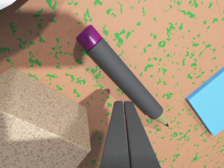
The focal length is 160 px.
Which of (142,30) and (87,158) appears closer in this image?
(142,30)

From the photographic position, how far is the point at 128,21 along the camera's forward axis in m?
0.123

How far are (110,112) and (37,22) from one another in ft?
0.307

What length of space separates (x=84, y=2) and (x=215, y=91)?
0.475 feet

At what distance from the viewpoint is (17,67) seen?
118mm

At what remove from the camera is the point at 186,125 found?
0.174 meters

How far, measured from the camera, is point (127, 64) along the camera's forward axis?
13.5 cm

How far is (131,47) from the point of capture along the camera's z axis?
0.429 feet

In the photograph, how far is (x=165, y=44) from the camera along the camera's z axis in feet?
0.446

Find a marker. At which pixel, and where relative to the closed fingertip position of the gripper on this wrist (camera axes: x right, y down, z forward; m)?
(120,72), offset (-0.001, -0.021, 0.017)

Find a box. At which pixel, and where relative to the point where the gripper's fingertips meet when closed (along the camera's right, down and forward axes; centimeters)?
(39, 125), offset (-4.5, 0.9, -1.9)

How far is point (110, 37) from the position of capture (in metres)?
0.124

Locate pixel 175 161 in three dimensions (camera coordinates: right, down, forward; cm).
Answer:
(7.6, 9.3, 19.1)

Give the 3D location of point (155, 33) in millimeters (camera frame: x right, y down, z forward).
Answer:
(35, -42, 130)

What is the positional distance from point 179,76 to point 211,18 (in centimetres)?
5.5

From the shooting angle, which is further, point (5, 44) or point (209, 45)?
point (209, 45)

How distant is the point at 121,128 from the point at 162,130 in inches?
4.09

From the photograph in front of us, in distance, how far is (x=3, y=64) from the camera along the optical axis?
116mm
